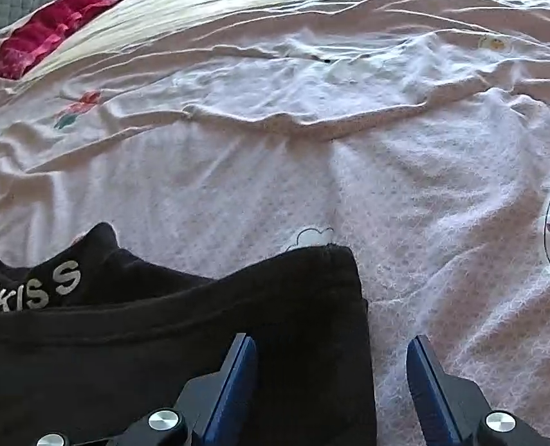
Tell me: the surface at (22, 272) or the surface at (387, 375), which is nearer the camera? The surface at (387, 375)
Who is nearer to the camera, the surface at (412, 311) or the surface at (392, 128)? The surface at (412, 311)
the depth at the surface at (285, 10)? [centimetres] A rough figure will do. 43 cm
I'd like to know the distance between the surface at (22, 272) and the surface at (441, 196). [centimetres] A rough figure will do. 27 cm
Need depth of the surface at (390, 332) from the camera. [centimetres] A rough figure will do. 14 cm
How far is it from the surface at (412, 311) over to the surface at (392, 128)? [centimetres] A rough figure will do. 13 cm
